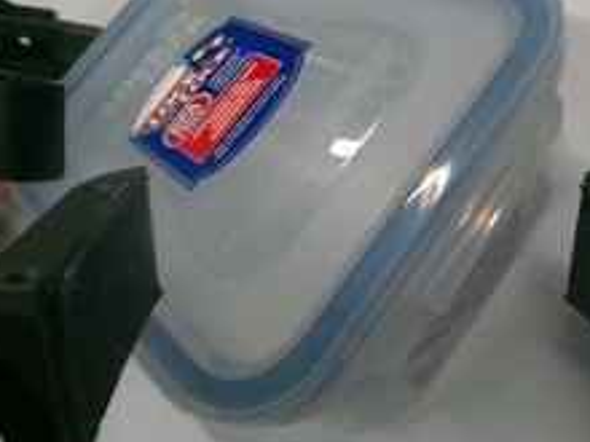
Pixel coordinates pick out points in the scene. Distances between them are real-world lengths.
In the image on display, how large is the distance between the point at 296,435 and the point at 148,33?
0.374 feet

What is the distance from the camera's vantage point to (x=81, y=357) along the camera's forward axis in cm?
7.5

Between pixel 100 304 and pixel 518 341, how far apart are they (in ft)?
0.27

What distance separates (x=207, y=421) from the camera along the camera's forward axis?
15.1 cm

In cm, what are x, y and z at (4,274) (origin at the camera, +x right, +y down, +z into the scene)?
(-3.4, 0.6, 7.0)

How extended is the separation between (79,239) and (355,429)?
0.256ft

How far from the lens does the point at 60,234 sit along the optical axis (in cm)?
7.9

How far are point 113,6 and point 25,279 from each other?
27.2cm

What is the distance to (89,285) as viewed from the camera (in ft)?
0.25

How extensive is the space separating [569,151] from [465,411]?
0.06 meters

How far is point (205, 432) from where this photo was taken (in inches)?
5.92

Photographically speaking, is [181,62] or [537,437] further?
[181,62]

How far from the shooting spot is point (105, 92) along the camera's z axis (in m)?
0.16

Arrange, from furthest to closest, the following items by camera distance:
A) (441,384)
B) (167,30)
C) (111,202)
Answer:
(167,30)
(441,384)
(111,202)

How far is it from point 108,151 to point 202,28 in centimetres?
4.1

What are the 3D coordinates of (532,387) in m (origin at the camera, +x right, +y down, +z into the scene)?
(0.046, 0.032, 0.111)

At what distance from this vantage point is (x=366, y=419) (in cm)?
12.8

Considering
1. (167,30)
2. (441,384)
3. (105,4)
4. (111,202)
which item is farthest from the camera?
(105,4)

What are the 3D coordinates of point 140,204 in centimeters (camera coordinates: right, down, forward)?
(-2.4, -0.3, 9.2)

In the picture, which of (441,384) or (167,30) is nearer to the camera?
(441,384)

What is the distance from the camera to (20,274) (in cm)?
7.1

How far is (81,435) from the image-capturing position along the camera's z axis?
7.6cm
